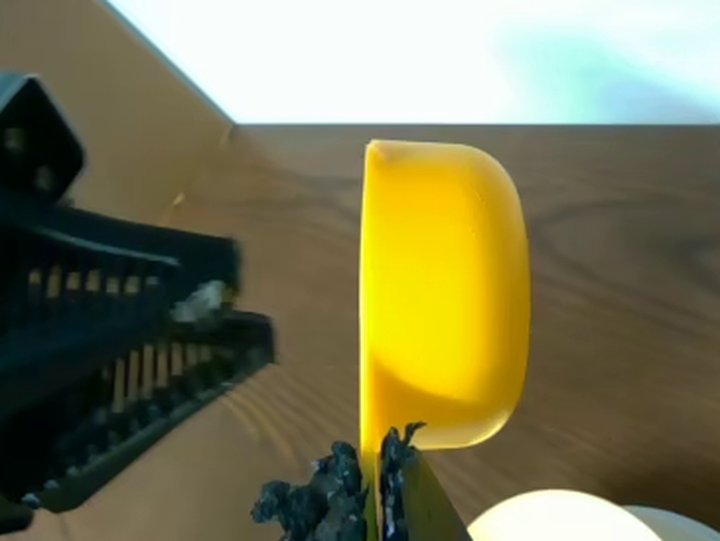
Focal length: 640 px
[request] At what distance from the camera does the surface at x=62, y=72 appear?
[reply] It's 80.5 cm away.
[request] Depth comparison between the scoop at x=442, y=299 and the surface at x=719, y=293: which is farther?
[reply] My answer is the surface at x=719, y=293.
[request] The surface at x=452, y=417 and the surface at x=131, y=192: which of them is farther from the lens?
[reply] The surface at x=131, y=192 is further.
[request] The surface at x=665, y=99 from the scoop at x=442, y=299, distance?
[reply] approx 41.4 cm
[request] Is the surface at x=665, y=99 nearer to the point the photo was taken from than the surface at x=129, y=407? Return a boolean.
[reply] False
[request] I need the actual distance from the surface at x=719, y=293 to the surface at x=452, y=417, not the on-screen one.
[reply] Close to 33.3 cm.
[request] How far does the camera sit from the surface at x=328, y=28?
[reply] Roughly 60.7 cm.
